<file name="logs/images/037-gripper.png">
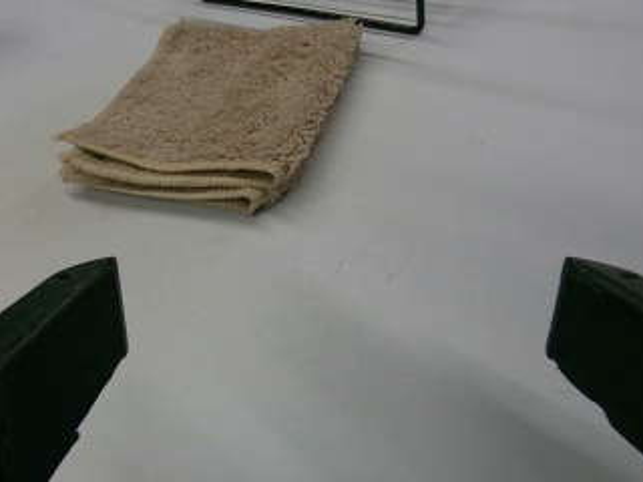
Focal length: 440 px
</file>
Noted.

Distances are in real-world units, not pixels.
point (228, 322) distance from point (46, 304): 3.5 inches
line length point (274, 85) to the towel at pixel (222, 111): 1.2 inches
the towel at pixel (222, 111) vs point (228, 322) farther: the towel at pixel (222, 111)
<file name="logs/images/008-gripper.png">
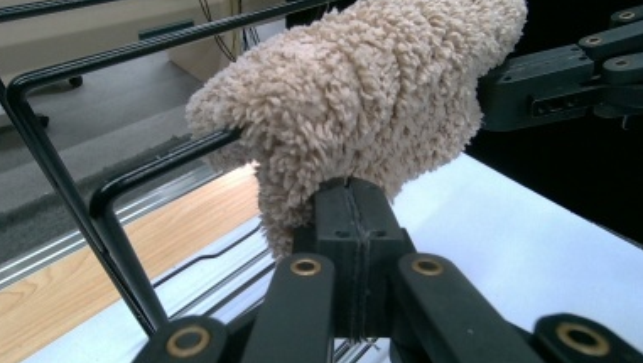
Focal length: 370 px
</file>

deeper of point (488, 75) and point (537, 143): point (537, 143)
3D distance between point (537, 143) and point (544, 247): 35.8 inches
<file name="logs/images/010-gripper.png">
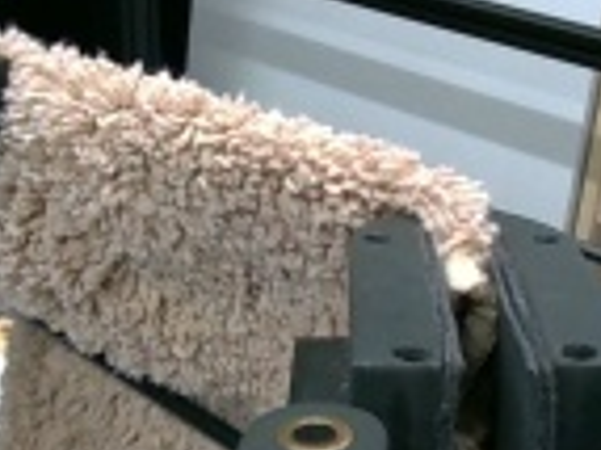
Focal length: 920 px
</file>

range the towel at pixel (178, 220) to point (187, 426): 1.5 inches
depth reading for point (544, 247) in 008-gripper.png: 16.4 inches
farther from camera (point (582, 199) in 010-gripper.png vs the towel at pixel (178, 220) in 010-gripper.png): point (582, 199) in 010-gripper.png
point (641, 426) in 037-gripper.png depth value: 2.8 inches
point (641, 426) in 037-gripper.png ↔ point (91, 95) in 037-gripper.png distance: 12.7 inches
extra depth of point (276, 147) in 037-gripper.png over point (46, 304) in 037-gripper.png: 4.5 inches
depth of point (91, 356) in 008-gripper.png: 11.1 inches
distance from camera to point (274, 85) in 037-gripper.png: 8.5 inches
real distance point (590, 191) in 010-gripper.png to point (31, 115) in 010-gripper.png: 53.8 inches
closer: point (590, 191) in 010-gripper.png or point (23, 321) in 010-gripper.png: point (23, 321) in 010-gripper.png
